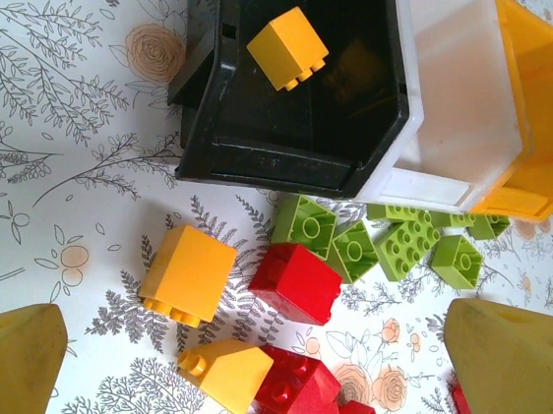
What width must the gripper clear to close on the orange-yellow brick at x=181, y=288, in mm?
about 38mm
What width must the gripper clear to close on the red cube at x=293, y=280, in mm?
about 47mm
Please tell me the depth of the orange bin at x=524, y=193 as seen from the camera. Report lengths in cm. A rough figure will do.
about 33cm
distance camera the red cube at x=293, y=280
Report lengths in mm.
about 213mm
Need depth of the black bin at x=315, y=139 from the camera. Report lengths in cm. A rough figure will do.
about 28cm
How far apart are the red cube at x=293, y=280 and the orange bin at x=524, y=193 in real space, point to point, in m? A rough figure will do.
about 0.25m
